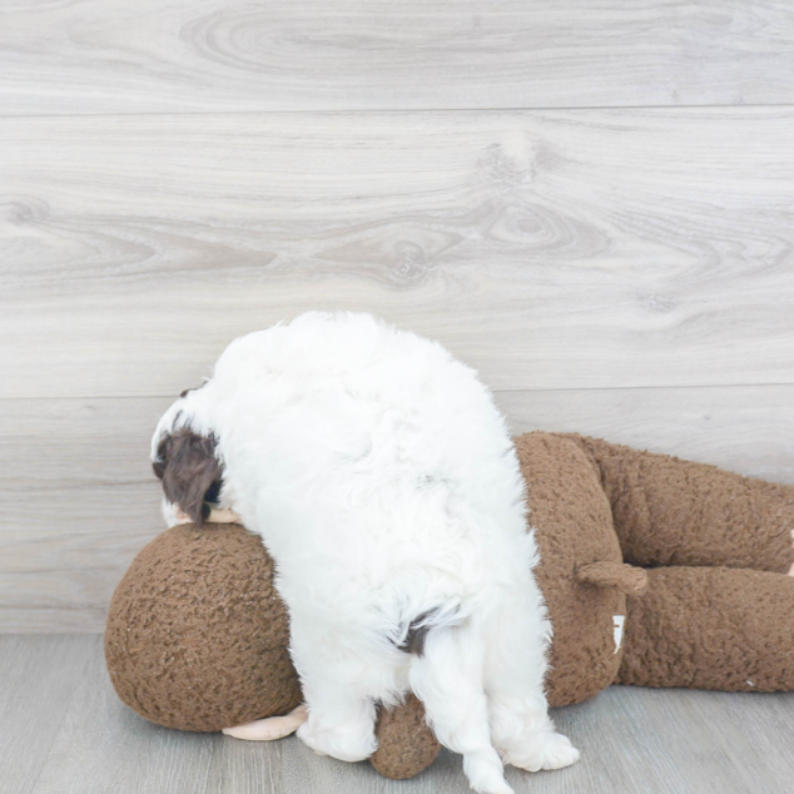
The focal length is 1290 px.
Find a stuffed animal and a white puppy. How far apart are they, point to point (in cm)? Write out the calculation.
Stuffed animal: at (592, 571), depth ≈ 84.1 cm
White puppy: at (377, 531), depth ≈ 77.2 cm
Difference across the image ≈ 14.6 cm
Depth difference = 84.1 - 77.2 = 6.9 cm
Total distance = √(difference across the image² + depth difference²) = √(14.6² + 6.9²) = 16.1 cm
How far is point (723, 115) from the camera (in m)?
0.95
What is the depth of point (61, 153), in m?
0.96
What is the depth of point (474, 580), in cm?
76.6
